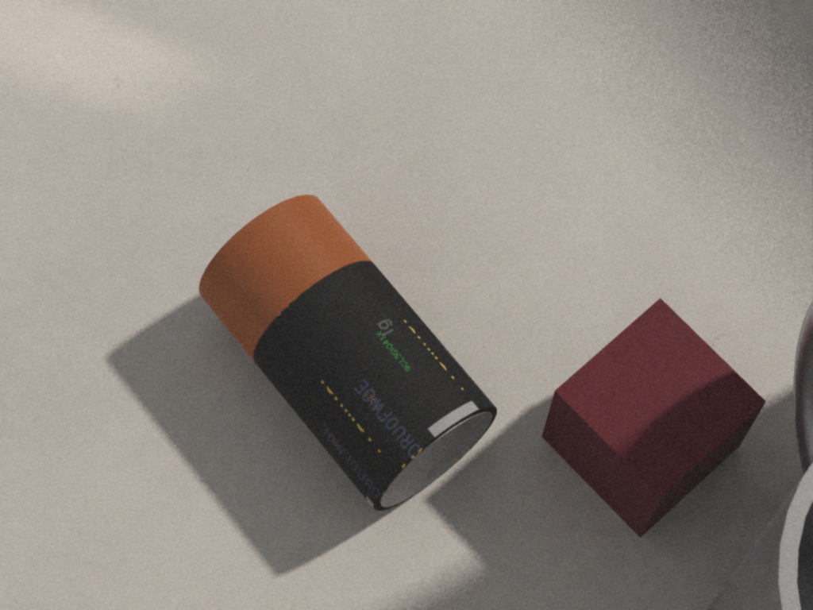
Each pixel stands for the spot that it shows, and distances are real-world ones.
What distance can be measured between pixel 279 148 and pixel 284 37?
0.095 ft

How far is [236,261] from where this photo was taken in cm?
41.6

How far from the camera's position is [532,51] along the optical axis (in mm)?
471

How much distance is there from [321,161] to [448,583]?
0.335ft

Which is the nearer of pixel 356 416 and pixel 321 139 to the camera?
pixel 356 416

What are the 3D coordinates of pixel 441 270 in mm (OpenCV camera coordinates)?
(8, -8, 450)

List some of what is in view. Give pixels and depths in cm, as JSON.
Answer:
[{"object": "block", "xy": [650, 416], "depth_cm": 40.6}]

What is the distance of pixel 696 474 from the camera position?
0.416 meters

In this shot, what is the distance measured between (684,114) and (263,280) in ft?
0.375

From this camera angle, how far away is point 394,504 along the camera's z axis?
0.423 meters

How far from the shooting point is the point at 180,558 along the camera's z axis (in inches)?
16.69

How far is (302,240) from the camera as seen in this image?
1.366 feet

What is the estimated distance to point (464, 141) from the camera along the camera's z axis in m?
0.462

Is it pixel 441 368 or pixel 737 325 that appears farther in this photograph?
pixel 737 325

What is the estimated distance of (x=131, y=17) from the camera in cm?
47.2

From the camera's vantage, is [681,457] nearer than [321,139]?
Yes

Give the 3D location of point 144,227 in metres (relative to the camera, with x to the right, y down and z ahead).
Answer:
(-0.059, -0.017, 0.452)
